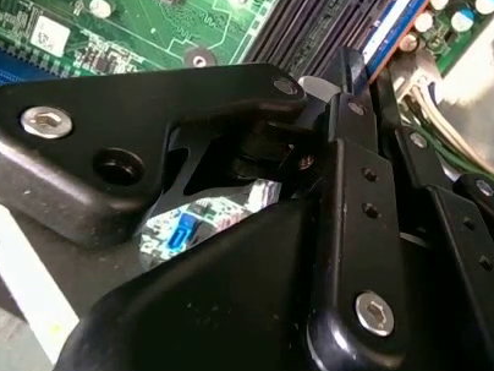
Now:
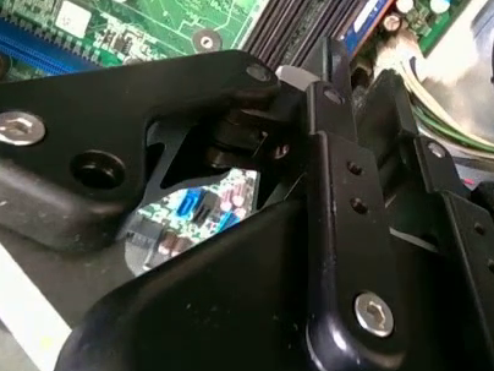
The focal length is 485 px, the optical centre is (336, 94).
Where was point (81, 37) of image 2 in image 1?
[59, 56]
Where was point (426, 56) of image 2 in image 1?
[443, 78]
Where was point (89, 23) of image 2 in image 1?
[68, 41]
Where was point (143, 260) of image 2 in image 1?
hidden
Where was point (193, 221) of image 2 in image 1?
hidden
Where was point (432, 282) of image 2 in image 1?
on the gripper
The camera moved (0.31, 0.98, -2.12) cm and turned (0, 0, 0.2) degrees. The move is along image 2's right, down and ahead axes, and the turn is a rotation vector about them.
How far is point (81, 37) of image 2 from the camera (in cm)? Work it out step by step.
In image 1: (59, 56)
Lens distortion: small
With the camera's turn undone = (59, 56) rotated by (0, 0, -0.2) degrees = (59, 57)
Shift in x = 59 - 81 = -22 px
Pixels from centre = 59 - 336 = -277 px
Depth = (focal length * move right - pixels from centre * move ahead) / shift = (485 * 0.31 - (-277) * (-2.12)) / (-22) = (150.35 - 587.24) / (-22) = -436.89 / (-22) = 19.9 cm
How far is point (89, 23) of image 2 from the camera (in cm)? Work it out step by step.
In image 1: (68, 41)
Lens distortion: small
With the camera's turn undone = (68, 41) rotated by (0, 0, -0.2) degrees = (68, 42)
Shift in x = 68 - 89 = -21 px
Pixels from centre = 68 - 336 = -268 px
Depth = (focal length * move right - pixels from centre * move ahead) / shift = (485 * 0.31 - (-268) * (-2.12)) / (-21) = (150.35 - 568.16) / (-21) = -417.81 / (-21) = 19.9 cm
